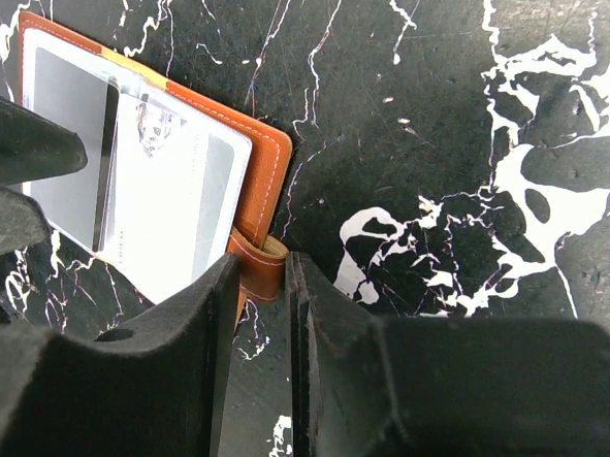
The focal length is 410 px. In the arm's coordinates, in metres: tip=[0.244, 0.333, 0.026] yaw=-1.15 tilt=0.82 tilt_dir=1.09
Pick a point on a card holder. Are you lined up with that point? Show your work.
Card holder: pixel (260, 253)
Where the gripper would land if lowered vertically: (261, 258)
Offset right in the picture ≈ 0.000 m
Offset up in the picture ≈ 0.002 m
Picture right, in the arm's axes = (cos(yaw), sin(yaw)) = (cos(-1.15), sin(-1.15)) = (0.408, -0.913)
Picture up, in the arm's axes = (-sin(yaw), cos(yaw)) = (0.913, 0.408)
Move = offset right * picture right + offset up * picture up = 0.000 * (0.408, -0.913) + 0.002 * (0.913, 0.408) = (0.002, 0.001) m
Target = tip + move = (0.244, 0.333) + (0.002, 0.001) = (0.246, 0.334) m
Distance to move = sqrt(0.002^2 + 0.001^2) = 0.002 m
Lined up (within 0.02 m)? 0.002 < 0.02, so yes
